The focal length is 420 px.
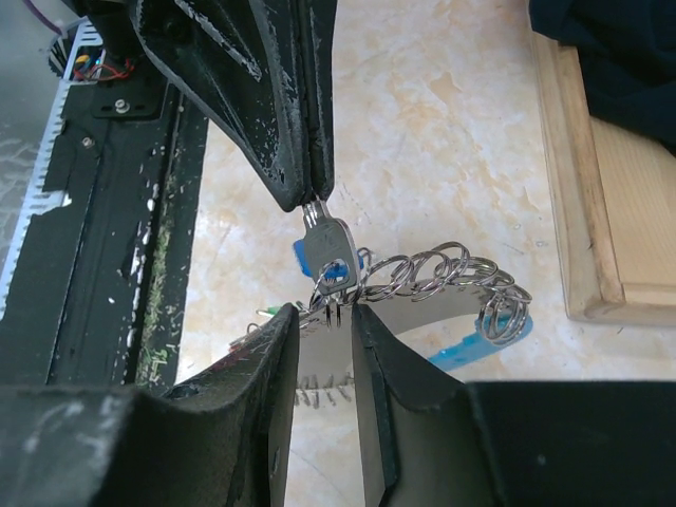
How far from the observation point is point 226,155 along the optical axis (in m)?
0.41

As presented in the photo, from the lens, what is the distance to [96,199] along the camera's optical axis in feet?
1.28

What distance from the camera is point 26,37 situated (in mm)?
471

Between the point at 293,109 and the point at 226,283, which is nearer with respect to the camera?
the point at 293,109

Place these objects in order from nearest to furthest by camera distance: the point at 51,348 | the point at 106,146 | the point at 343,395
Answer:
the point at 343,395, the point at 51,348, the point at 106,146

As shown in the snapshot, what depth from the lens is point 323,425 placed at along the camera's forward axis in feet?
1.03

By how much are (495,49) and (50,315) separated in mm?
505

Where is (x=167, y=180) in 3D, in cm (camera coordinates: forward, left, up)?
(41.3, 17.0, 7.7)

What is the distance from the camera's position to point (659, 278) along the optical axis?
33.9cm

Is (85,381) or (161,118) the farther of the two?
(161,118)

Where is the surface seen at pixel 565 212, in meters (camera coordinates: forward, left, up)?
(0.345, -0.191, 0.037)

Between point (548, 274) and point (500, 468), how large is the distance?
1.158 ft

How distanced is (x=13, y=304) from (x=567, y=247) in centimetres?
47.3

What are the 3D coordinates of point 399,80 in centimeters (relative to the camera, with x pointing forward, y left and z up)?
(43.0, -6.5, 18.4)

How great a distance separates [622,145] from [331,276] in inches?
15.41

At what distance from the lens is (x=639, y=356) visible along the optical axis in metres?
0.32

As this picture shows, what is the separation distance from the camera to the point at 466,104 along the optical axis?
416mm

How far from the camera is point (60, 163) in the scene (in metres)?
0.40

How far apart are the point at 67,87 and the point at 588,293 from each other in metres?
0.54

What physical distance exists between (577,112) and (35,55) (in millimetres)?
564

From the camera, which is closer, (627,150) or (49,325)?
(49,325)

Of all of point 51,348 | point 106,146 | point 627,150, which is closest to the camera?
point 51,348

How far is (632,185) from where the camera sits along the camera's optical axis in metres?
0.37
